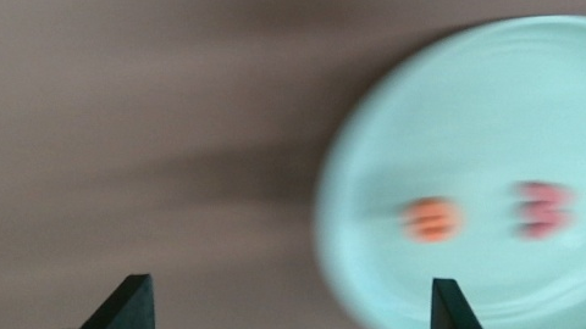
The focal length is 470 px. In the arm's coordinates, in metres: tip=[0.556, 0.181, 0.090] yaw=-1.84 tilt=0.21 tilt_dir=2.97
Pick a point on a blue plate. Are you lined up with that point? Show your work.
Blue plate: at (529, 162)
Going straight down, the gripper lands at: (301, 172)
Error right in the picture ≈ 0.121 m
Error up in the picture ≈ 0.004 m
Picture right, in the arm's axes = (cos(yaw), sin(yaw)) = (cos(-1.84), sin(-1.84)) = (-0.266, -0.964)
Picture up, in the arm's axes = (-sin(yaw), cos(yaw)) = (0.964, -0.266)
Move = error right · picture right + error up · picture up = 0.121 · (-0.266, -0.964) + 0.004 · (0.964, -0.266) = (-0.028, -0.118) m
Target = tip + move = (0.556, 0.181) + (-0.028, -0.118) = (0.528, 0.063) m
Distance to move = √((-0.028)² + (-0.118)²) = 0.121 m
Lined up (within 0.02 m)? 0.121 ≥ 0.02, so no
